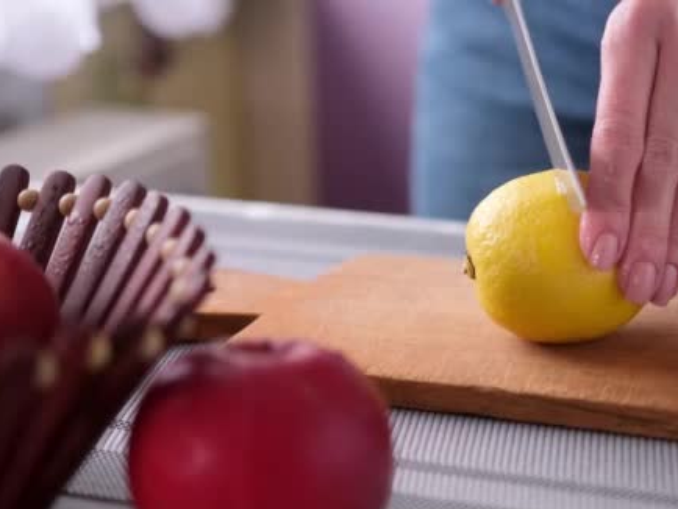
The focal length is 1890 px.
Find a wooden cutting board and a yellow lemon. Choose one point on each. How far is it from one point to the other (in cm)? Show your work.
Wooden cutting board: pixel (581, 386), depth ≈ 66.7 cm
Yellow lemon: pixel (539, 266), depth ≈ 68.6 cm
Difference in the image plane ≈ 4.5 cm
Depth difference = 68.6 - 66.7 = 1.9 cm
Straight-line distance = √(difference in the image plane² + depth difference²) = √(4.5² + 1.9²) = 4.9 cm
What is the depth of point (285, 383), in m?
0.531
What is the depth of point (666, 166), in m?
0.707
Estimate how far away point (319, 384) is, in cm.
53.4
